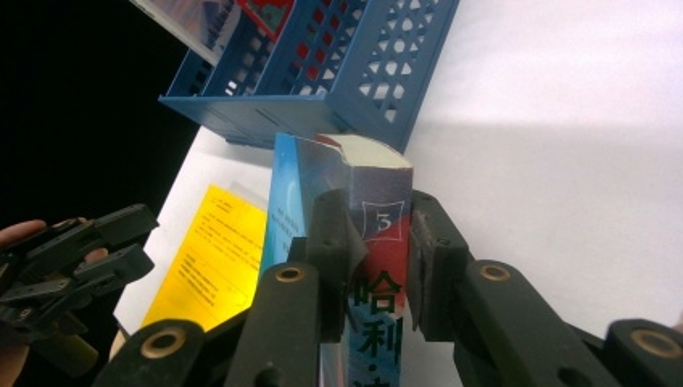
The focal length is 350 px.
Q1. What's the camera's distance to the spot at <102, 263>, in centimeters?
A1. 22.0 centimeters

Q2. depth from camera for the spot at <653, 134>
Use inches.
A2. 7.2 inches

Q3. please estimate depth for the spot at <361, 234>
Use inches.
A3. 3.5 inches

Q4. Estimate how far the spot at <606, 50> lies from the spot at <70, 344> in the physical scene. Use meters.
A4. 0.459 meters

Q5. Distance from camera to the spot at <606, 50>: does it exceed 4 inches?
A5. yes

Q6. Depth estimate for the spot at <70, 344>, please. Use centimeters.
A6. 29.9 centimeters

